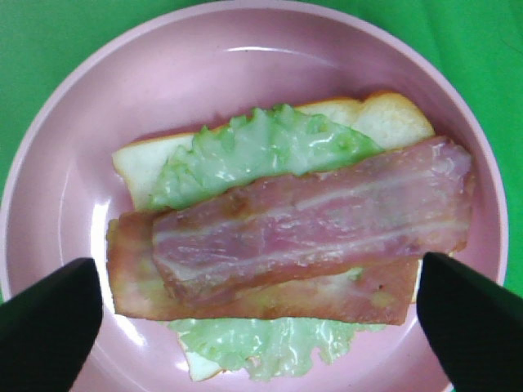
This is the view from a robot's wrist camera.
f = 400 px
Prompt: Find the offset of the plate near (197, 65) from the fingertip point, expressed in the gripper frame. In m, please. Digits only. Positive means right and down and forward.
Response: -0.025, -0.056, 0.077

Prompt: How deep is the bacon near (274, 230) relative to the fingertips, in the gripper's pointing direction? In m, please. Digits only.
Response: 0.046

Prompt: how much do we shift the wrist sideways to center the fingers on the bacon near (274, 230)
In m, please. Digits only. Positive means right.
Response: 0.007

